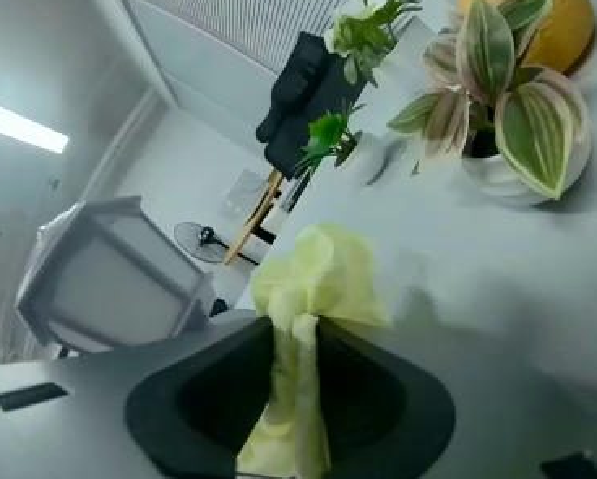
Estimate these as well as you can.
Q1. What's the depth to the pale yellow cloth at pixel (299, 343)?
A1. 0.107 m

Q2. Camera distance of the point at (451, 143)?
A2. 0.077 m

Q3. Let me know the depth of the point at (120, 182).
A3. 3.047 m

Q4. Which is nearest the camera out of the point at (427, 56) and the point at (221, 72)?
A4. the point at (427, 56)

